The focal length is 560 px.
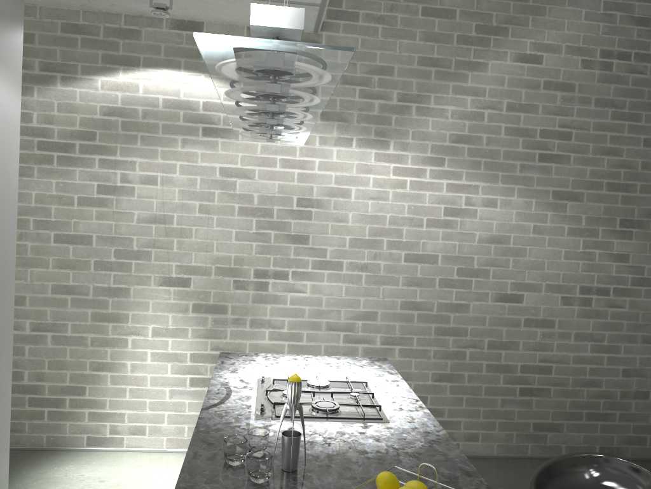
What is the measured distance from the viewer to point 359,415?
214 cm

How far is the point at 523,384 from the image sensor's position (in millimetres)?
4235

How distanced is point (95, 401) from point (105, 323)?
0.55 metres

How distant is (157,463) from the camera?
3.80 m

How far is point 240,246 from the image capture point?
3959 mm

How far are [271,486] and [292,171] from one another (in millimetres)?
2678

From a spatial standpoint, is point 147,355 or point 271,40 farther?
point 147,355

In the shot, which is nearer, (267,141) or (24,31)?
(267,141)

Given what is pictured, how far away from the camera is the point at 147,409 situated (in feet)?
13.0

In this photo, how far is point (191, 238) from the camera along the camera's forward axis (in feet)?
12.9

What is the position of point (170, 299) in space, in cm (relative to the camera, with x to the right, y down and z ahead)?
(-108, 38, 393)

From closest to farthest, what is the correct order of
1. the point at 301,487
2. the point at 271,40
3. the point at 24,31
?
1. the point at 271,40
2. the point at 301,487
3. the point at 24,31

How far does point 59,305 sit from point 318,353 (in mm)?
1820

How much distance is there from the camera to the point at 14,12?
2.60 meters

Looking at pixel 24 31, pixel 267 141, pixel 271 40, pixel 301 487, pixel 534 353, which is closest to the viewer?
pixel 271 40

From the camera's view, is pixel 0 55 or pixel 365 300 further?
pixel 365 300

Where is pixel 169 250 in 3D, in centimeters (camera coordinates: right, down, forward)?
(-108, 4, 391)

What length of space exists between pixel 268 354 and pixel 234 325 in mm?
1053

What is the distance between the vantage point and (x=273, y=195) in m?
3.96

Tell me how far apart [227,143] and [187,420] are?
197 centimetres

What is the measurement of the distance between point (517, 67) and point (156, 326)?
318 centimetres

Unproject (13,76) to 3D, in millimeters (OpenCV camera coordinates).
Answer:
(-1450, -780, 2617)

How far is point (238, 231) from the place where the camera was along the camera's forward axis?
3.95 m
